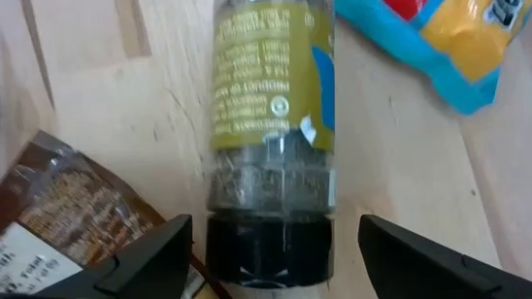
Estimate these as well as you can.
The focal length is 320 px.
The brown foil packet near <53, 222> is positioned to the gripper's left.
